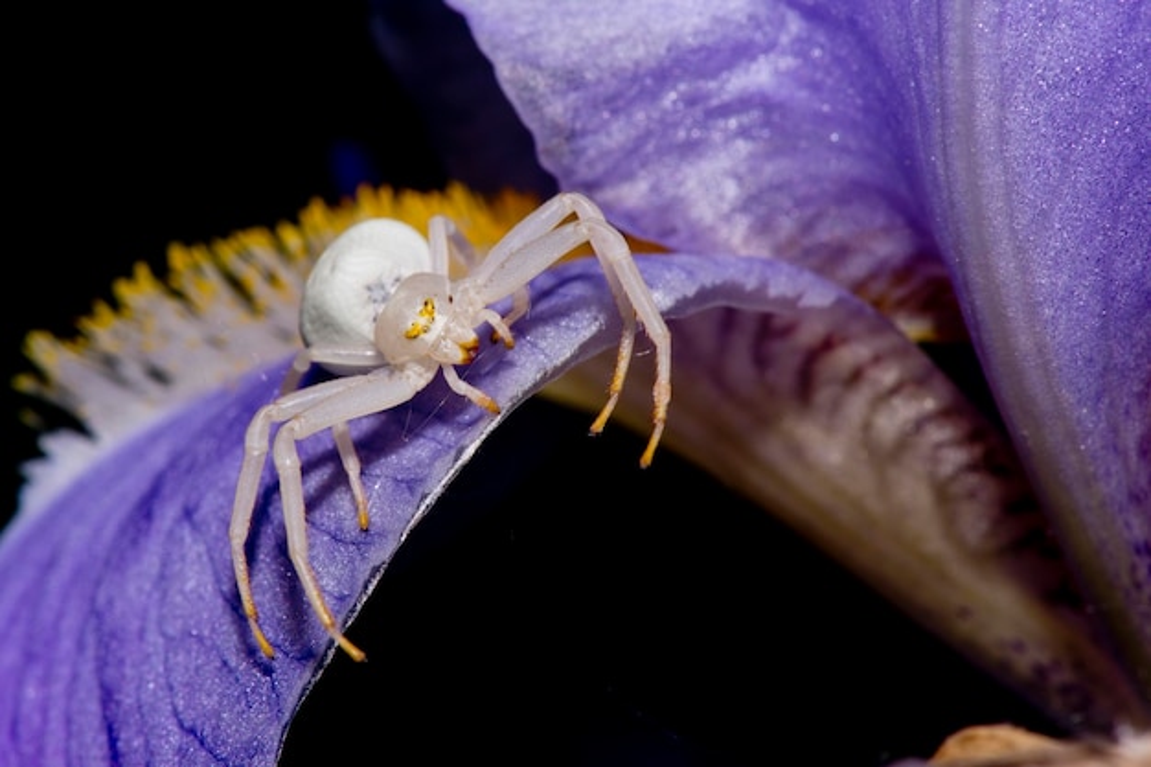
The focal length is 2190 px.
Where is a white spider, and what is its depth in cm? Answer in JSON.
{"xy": [412, 341], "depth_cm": 7.1}
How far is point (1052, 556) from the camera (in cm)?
7.3
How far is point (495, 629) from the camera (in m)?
0.073
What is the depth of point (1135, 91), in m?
0.067
